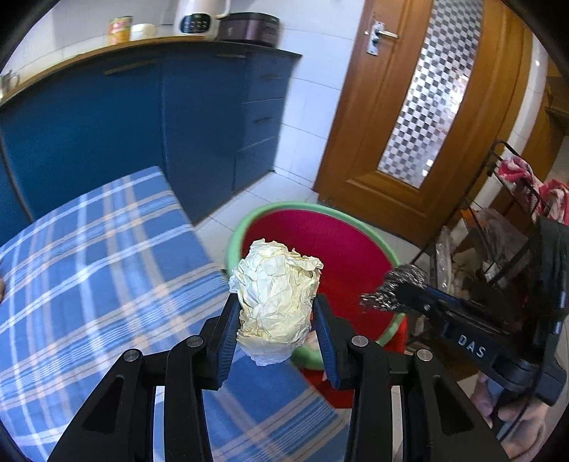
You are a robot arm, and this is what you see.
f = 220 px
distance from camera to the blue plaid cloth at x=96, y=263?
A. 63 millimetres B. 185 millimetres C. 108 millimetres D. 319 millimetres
B

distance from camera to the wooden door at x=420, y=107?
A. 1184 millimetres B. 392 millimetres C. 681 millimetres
C

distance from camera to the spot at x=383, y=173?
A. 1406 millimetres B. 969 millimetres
B

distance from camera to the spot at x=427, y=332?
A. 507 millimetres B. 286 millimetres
A

